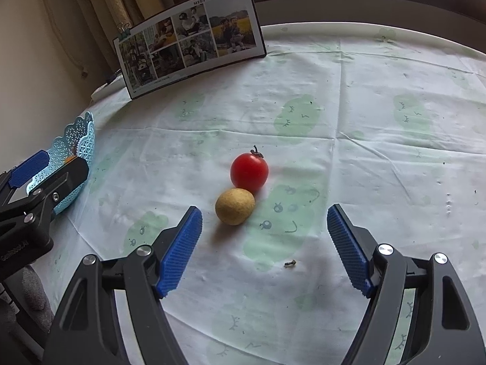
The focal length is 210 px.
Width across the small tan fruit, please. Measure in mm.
28 mm
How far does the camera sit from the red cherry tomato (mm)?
147 mm
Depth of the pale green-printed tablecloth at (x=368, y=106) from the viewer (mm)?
192 mm
